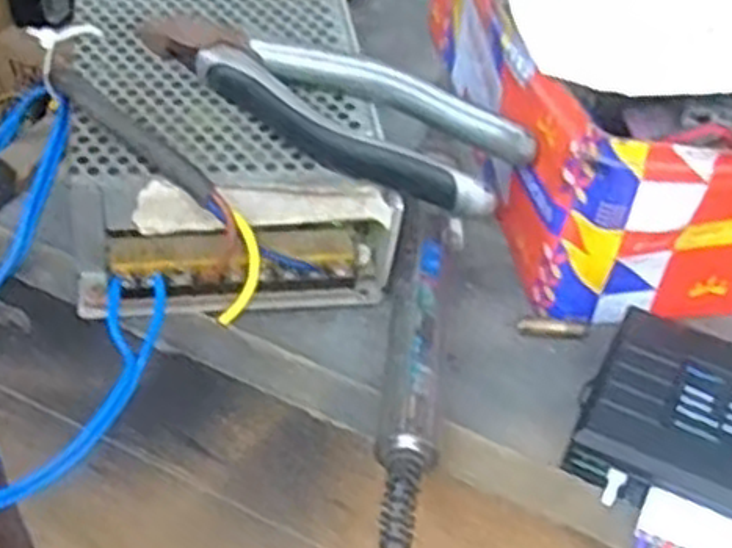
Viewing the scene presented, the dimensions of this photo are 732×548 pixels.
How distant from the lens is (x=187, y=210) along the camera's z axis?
0.34 m

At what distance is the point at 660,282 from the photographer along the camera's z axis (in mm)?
361

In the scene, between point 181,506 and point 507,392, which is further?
point 181,506

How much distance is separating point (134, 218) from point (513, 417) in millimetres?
146

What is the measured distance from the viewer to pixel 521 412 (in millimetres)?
341

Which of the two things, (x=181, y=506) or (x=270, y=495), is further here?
(x=181, y=506)

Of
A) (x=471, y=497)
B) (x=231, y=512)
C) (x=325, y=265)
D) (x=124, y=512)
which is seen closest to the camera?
(x=471, y=497)

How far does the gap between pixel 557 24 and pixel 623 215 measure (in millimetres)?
78

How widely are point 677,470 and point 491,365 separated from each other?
3.03 inches

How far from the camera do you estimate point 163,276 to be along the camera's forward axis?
34.6 centimetres

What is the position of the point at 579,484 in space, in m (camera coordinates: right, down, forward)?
(0.067, 0.067, 0.315)

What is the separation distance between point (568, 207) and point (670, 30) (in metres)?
0.09

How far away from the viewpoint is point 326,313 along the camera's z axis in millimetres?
371

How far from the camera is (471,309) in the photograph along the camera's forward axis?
0.38m

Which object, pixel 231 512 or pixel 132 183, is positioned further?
pixel 231 512

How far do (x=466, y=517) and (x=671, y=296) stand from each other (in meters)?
0.11

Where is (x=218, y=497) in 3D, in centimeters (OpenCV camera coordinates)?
(-6.1, 9.3, 41.1)

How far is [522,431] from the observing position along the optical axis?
0.34 m

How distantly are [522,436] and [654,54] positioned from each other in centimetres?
14.5

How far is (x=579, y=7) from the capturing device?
1.222 ft

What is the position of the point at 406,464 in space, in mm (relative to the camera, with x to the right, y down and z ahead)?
(12, 58, 301)

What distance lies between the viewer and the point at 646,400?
31.4 centimetres

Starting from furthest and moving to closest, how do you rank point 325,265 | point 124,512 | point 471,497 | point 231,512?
point 124,512 → point 231,512 → point 325,265 → point 471,497
